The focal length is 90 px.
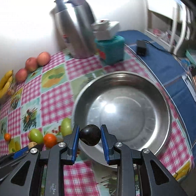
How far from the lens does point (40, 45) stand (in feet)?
1.16

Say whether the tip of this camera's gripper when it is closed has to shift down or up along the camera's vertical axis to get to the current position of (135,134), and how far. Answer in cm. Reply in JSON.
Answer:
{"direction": "down", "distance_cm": 3.8}

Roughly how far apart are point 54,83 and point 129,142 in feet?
0.99

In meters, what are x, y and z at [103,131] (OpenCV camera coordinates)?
(0.007, 0.039, 0.104)

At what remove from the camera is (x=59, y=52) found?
1.363 feet

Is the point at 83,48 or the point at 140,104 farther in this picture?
the point at 83,48

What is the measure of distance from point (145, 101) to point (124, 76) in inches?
3.44

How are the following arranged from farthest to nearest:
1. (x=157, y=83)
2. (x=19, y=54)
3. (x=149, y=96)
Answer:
1. (x=19, y=54)
2. (x=157, y=83)
3. (x=149, y=96)

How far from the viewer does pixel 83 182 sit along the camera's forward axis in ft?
0.47

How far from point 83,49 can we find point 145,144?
1.181 feet

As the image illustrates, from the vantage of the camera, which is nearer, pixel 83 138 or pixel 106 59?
pixel 83 138

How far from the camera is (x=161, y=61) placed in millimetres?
278

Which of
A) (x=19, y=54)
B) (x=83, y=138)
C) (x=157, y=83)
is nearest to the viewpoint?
(x=83, y=138)

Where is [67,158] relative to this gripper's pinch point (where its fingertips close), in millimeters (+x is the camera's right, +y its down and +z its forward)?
(-13, 5, -65)

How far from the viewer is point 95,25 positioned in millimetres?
191

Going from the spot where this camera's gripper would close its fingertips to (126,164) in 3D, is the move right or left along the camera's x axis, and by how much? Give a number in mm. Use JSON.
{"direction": "right", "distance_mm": 33}

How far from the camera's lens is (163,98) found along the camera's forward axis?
0.607 feet

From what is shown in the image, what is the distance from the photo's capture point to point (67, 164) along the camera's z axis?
6.0 cm

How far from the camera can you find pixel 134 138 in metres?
0.19

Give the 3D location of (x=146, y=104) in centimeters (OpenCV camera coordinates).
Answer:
(12.6, 1.5, 21.8)

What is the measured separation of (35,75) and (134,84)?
1.395 ft

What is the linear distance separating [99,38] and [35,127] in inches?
13.40

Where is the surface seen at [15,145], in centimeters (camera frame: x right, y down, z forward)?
(-31.7, 18.1, 21.4)

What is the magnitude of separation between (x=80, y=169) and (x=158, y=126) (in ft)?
0.69

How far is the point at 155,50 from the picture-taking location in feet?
1.03

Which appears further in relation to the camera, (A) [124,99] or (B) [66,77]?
(B) [66,77]

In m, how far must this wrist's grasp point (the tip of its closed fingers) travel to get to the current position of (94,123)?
0.09
